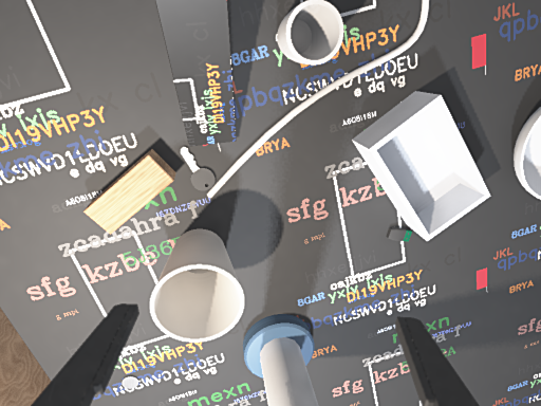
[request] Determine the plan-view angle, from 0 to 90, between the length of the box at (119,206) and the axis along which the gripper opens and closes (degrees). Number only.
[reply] 41
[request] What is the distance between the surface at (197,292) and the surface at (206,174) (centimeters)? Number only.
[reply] 12.4
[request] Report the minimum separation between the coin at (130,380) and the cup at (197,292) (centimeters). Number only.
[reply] 16.1
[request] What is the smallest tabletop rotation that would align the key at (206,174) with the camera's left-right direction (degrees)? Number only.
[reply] 54
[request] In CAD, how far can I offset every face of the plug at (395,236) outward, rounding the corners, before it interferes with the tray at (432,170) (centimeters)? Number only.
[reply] 0.5
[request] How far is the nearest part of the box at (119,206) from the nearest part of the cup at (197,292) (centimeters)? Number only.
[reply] 5.1
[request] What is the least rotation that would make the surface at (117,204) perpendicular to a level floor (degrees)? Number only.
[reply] 90
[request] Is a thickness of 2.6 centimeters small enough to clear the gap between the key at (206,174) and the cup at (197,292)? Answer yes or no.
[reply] Yes
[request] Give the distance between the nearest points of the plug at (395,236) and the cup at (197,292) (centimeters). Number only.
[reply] 19.1
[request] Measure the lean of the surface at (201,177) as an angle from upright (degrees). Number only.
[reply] 90
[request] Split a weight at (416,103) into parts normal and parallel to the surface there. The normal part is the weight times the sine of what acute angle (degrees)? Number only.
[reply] 0
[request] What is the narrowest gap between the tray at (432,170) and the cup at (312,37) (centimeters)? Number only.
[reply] 9.5
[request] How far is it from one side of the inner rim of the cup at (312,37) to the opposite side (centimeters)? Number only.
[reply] 3.9
